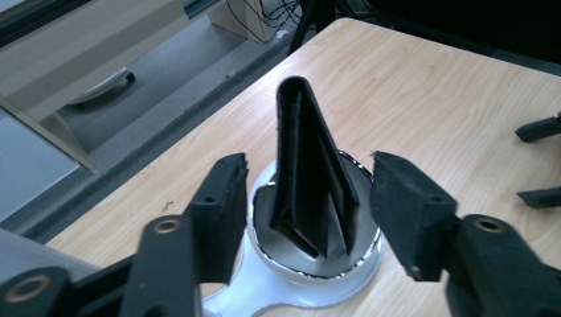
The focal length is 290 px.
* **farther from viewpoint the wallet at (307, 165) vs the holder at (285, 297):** The holder.
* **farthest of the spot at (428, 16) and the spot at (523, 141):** The spot at (428, 16).
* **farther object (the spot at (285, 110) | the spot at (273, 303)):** The spot at (273, 303).
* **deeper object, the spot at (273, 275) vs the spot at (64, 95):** The spot at (64, 95).
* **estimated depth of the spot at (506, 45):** 114.9 centimetres.
